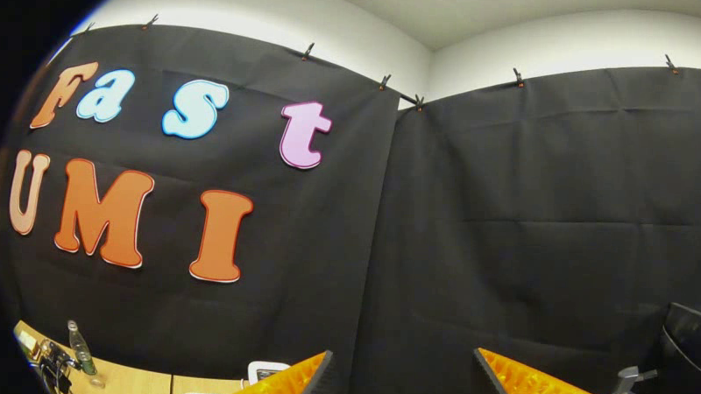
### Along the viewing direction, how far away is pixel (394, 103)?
Close to 103.0 cm.

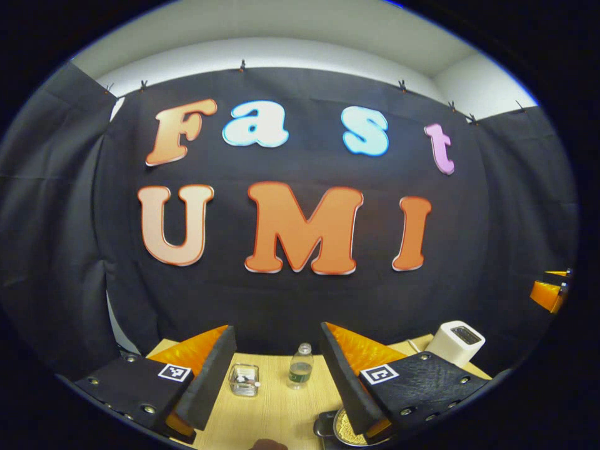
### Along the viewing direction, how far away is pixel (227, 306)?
Close to 44.1 cm.

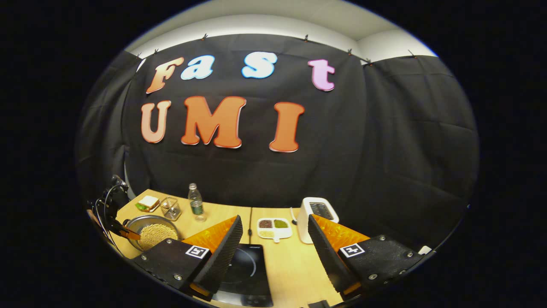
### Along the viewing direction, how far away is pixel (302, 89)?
Close to 57.5 cm.

